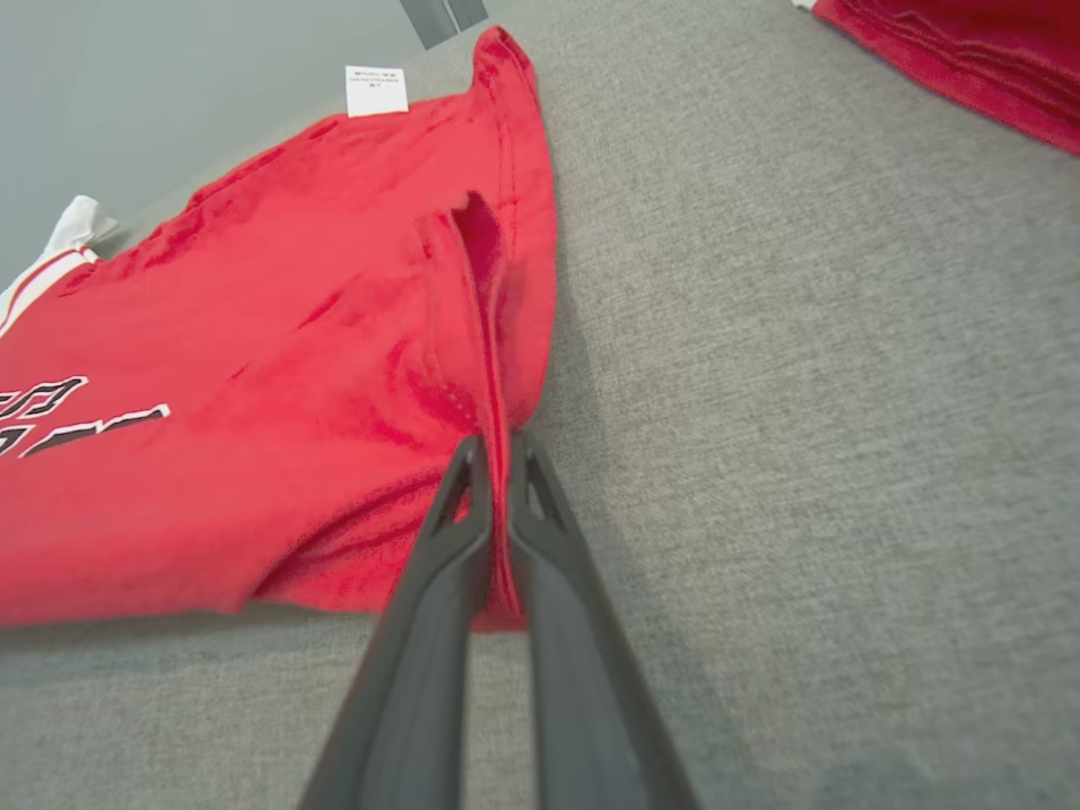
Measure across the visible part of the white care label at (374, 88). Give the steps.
True size ≈ 2.7 cm
Opposite edges: (347, 92), (405, 85)
Apparent size = √((405 - 347)² + (92 - 85)²) = 58 px
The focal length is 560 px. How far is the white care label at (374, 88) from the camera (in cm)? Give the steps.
Distance = focal length × true size / apparent size = 560 × 2.7 / 58 = 26.1 cm
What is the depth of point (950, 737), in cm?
8.6
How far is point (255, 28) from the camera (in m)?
0.556
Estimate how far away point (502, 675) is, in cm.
11.8
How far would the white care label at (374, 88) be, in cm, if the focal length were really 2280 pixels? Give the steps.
Distance = focal length × true size / apparent size = 2280 × 2.7 / 58 = 106.1 cm
